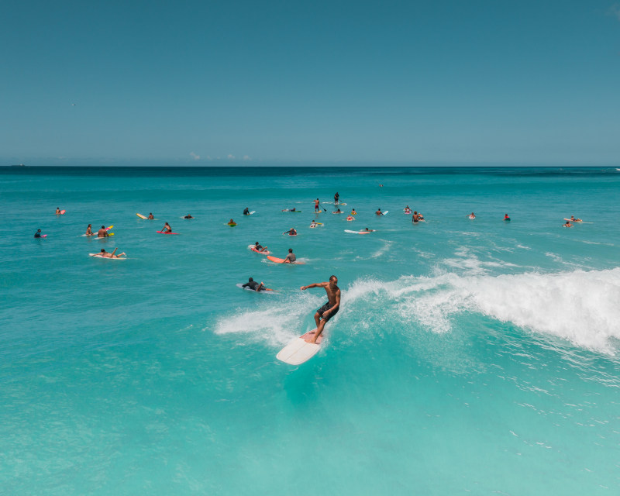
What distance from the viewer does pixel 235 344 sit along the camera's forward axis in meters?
13.8

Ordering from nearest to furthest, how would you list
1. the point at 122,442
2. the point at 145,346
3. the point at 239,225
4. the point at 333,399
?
the point at 122,442 → the point at 333,399 → the point at 145,346 → the point at 239,225

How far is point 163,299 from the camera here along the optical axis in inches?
721

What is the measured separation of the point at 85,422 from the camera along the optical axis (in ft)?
32.0

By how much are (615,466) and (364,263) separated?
17.5 meters

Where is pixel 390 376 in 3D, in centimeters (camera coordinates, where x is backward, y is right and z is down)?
(-1190, 272, 436)

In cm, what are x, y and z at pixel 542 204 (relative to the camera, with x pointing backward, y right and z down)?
(-5925, 3938, -740)

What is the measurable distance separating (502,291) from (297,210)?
122ft

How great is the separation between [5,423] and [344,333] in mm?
11151

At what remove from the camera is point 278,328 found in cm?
1510

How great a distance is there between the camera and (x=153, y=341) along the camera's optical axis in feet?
46.0

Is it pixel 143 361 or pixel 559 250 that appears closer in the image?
pixel 143 361

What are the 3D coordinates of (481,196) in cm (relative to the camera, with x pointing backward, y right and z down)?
(-7644, 3745, -1124)

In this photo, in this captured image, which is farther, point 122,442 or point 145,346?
point 145,346

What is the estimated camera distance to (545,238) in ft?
106

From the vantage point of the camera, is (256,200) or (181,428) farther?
(256,200)

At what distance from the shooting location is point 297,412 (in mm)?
10172

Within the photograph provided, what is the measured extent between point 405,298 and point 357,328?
164 inches

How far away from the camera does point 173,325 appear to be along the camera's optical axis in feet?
50.2

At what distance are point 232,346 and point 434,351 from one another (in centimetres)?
773

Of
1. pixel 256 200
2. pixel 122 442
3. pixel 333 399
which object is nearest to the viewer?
pixel 122 442

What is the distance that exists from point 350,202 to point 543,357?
5473 cm

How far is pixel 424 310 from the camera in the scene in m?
16.7
